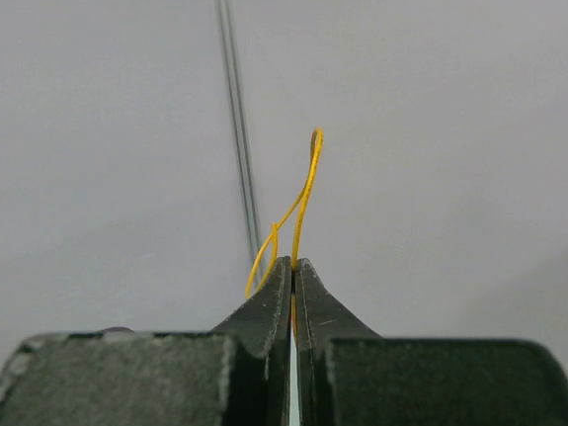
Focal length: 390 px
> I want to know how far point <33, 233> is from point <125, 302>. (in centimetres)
My estimate is 25.9 centimetres.
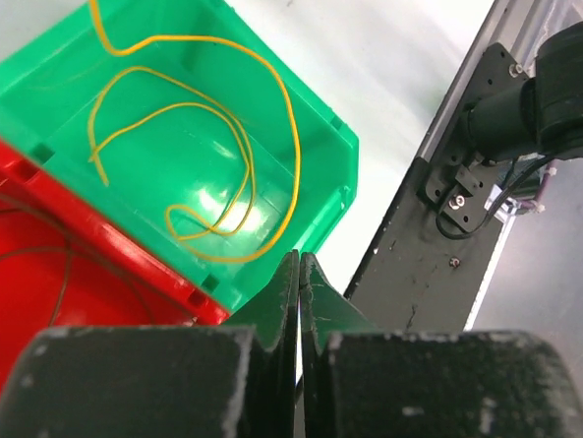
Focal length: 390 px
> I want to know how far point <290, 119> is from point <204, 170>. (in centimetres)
My estimate is 7.2 centimetres.
